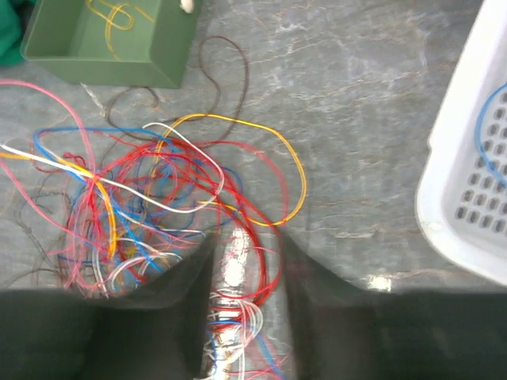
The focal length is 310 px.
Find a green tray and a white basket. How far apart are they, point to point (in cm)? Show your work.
Green tray: at (66, 37), depth ≈ 42.9 cm
White basket: at (462, 199), depth ≈ 26.3 cm
Gap across the image ≈ 49.4 cm
Depth gap = 42.9 − 26.3 = 16.6 cm
Distance = √(gap across the image² + depth gap²) = √(49.4² + 16.6²) = 52.1 cm
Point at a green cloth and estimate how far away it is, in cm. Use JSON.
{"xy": [13, 36], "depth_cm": 44.3}
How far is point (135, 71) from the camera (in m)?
0.351
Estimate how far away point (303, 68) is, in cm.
33.6
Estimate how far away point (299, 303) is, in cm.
6.7
